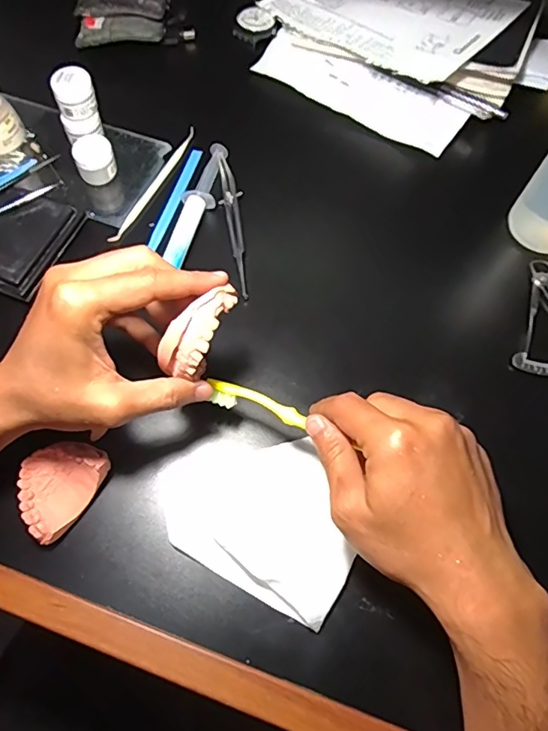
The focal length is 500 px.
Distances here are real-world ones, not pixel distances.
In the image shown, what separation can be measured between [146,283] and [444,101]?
1.243 ft

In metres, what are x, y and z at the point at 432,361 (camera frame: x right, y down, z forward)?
(0.120, 0.000, 0.393)

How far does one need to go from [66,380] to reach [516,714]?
27.9 centimetres

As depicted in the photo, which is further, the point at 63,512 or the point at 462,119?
the point at 462,119

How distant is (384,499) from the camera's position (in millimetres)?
256

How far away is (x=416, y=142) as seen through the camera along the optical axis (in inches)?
19.70

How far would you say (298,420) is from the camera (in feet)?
1.066

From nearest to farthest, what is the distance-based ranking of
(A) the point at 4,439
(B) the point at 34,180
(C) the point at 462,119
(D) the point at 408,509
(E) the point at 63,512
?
(D) the point at 408,509 → (A) the point at 4,439 → (E) the point at 63,512 → (B) the point at 34,180 → (C) the point at 462,119

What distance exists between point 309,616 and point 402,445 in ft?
0.421

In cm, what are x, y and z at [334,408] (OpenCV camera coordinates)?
(3.5, 2.8, 30.0)

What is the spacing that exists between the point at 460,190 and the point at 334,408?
1.018ft

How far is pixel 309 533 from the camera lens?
33.0cm

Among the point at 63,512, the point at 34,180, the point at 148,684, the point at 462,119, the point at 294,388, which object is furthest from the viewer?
the point at 148,684

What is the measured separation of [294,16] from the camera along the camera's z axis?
1.734 ft

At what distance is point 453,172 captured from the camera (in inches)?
19.84

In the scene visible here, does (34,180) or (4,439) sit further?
(34,180)

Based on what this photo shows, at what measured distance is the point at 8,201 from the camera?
16.58 inches

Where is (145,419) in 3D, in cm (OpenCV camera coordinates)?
(-9.5, 4.1, 35.6)

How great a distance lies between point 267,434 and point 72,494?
0.144m

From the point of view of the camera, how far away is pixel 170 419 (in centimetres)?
35.9

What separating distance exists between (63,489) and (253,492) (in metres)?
0.133

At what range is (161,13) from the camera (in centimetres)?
51.7

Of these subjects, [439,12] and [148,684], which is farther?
[148,684]
